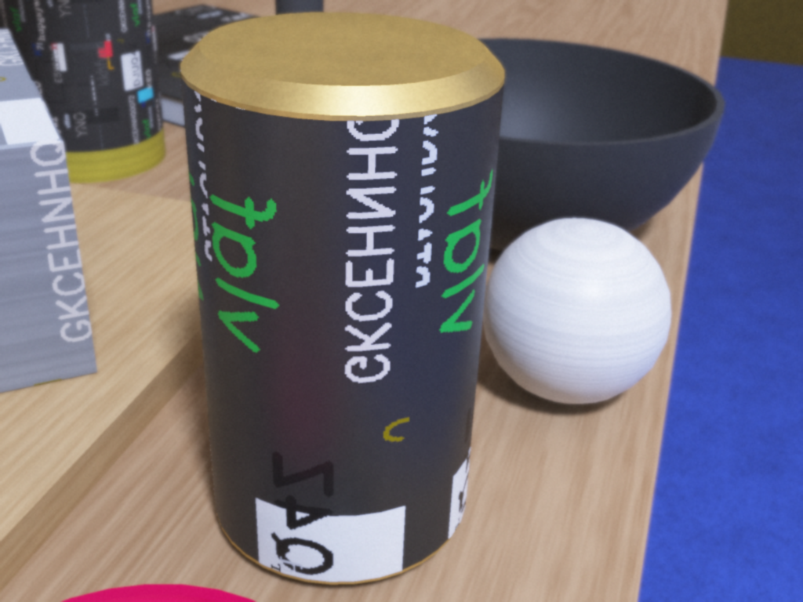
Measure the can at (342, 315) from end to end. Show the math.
Physical size ≈ 13.1 cm
Endpoints: (342, 12), (342, 583)
Size in pixels = 583 − 12 = 571 px
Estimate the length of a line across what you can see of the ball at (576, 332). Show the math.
Physical size ≈ 5.4 cm
Endpoints: (576, 219), (576, 403)
Size in pixels = 403 − 219 = 184 px
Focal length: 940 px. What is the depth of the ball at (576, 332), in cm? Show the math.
Distance from the camera = focal length × physical size / size in pixels = 940 × 5.4 / 184 = 27.6 cm
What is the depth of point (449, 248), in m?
0.186
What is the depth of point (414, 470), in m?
0.209
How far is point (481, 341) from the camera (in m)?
0.324
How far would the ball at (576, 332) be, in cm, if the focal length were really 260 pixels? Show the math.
Distance from the camera = focal length × physical size / size in pixels = 260 × 5.4 / 184 = 7.6 cm
